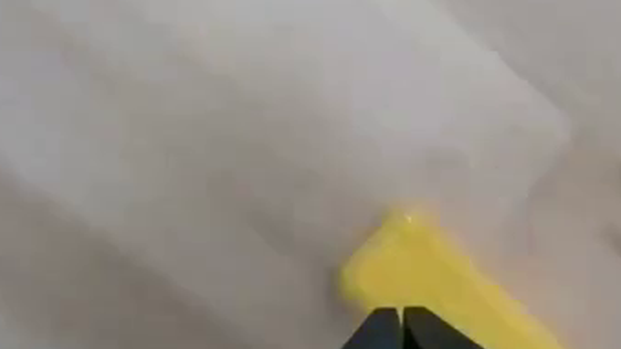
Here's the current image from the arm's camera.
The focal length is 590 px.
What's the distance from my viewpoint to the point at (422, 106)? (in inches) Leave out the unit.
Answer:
5.5
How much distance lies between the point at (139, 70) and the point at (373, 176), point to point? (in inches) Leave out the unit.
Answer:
2.2
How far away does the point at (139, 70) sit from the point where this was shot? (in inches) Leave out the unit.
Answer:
5.3
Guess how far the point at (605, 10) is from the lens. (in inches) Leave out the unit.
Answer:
5.6
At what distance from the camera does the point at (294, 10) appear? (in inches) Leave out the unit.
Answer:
5.3
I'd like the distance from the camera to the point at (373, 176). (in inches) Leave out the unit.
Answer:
5.6
